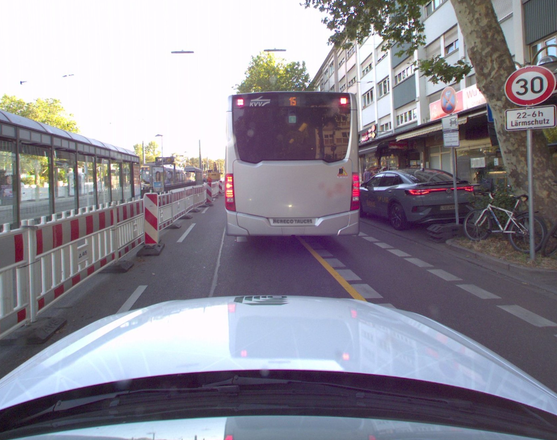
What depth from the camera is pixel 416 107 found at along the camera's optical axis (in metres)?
19.5

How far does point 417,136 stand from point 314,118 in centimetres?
1525

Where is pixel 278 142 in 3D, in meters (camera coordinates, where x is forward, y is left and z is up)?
(5.84, 0.00, 1.40)

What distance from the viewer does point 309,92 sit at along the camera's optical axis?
5803mm

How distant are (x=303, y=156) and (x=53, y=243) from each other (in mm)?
4086

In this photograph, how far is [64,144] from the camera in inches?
328

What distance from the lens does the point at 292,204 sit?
5987mm

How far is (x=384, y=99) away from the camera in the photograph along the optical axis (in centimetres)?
2427

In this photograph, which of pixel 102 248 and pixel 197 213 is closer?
pixel 102 248

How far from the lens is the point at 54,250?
3.53m

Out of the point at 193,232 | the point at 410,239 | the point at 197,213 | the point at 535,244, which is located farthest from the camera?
the point at 197,213

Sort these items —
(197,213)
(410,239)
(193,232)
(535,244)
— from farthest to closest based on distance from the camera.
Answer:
(197,213) > (193,232) > (410,239) > (535,244)

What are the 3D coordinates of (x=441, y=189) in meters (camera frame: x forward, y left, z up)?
(8.07, -3.90, 0.76)

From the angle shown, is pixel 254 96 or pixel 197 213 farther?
pixel 197 213

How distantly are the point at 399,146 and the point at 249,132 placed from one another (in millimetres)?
16596

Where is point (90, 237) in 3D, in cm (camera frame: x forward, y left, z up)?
(441, 262, -24)

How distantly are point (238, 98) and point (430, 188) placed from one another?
17.2 feet

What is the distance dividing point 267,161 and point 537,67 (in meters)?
4.38

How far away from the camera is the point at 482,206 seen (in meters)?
6.62

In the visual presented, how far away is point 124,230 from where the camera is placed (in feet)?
18.7

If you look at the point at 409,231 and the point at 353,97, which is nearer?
the point at 353,97

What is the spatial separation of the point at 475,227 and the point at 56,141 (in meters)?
10.1

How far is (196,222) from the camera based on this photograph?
10707mm
